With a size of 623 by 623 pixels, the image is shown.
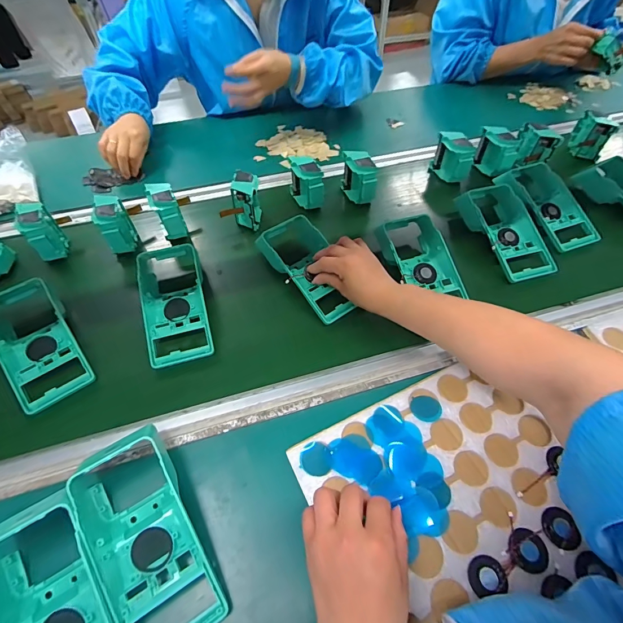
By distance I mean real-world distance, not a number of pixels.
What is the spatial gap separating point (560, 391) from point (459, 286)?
0.225 metres

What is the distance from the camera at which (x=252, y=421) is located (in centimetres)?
41.3

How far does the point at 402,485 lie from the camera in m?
0.360

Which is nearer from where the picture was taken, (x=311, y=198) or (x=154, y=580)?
(x=154, y=580)

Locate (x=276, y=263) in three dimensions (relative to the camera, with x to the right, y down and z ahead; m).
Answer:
(-0.053, -0.072, 0.536)

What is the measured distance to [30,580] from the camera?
32.6cm

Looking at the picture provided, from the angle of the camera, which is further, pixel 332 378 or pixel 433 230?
pixel 433 230

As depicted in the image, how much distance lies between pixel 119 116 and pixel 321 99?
0.419 m

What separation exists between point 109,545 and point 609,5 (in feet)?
5.248

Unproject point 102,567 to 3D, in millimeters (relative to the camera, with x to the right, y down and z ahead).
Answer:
(-180, 221, 306)

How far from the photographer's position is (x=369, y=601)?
0.795ft

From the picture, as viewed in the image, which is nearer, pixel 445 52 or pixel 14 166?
pixel 14 166

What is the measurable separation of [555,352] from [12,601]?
0.526 m

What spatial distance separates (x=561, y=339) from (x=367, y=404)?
20.6 cm

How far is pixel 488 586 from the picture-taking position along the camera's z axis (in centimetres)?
31.3

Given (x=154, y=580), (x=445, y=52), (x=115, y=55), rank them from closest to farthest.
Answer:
(x=154, y=580), (x=115, y=55), (x=445, y=52)

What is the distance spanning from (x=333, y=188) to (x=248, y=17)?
41.9 centimetres

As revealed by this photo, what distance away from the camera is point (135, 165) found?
0.703m

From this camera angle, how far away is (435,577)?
12.54 inches

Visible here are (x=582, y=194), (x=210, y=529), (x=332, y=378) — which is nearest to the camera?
(x=210, y=529)

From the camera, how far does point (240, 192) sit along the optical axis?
57.3cm

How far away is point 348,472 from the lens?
0.367 meters

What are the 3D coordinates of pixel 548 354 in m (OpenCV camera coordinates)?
(0.222, 0.040, 0.331)
